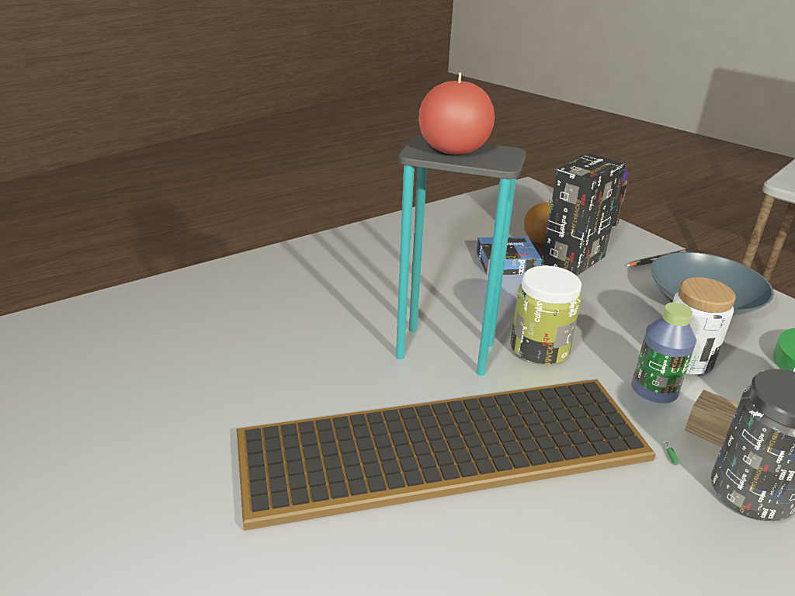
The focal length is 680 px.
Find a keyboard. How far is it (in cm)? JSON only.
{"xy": [430, 451], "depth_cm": 71.0}
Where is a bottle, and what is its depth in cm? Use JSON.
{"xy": [664, 355], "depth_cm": 78.2}
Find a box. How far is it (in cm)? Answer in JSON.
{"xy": [582, 213], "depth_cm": 101.6}
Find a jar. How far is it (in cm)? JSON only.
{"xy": [706, 319], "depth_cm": 81.5}
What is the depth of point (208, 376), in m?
0.828
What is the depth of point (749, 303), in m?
0.999
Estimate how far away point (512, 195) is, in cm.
78.7
